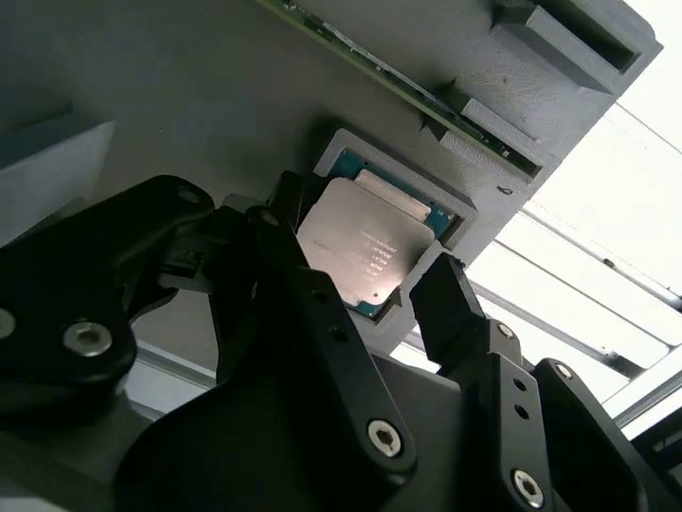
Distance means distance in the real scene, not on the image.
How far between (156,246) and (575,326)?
7.31 inches

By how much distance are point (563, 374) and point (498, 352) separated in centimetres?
1.9

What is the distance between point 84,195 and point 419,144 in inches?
4.91

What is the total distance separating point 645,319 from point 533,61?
134 mm

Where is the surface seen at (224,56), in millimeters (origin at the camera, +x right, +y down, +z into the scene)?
(-37, -63, 133)

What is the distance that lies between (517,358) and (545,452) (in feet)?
0.114

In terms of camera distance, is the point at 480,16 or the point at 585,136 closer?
the point at 480,16

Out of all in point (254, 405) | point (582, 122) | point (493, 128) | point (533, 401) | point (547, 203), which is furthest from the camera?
point (547, 203)

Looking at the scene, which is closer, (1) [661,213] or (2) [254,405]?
(2) [254,405]

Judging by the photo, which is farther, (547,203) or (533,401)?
(547,203)

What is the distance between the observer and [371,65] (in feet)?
0.387

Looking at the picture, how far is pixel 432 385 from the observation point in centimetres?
8.8

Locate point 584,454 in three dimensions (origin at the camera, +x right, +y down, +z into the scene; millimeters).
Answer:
(52, 43, 88)

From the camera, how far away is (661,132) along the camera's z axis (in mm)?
149

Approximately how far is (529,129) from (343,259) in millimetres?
78

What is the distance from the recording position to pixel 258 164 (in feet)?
0.495

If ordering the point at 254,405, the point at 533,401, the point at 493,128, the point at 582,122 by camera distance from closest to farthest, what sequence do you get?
1. the point at 254,405
2. the point at 533,401
3. the point at 493,128
4. the point at 582,122

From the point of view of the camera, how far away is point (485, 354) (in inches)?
3.94

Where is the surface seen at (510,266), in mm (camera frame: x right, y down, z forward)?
(73, 5, 178)

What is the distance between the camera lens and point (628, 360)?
204 mm

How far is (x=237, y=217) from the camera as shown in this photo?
0.364 ft

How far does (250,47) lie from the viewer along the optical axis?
132 mm

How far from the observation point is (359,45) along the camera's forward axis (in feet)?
0.429
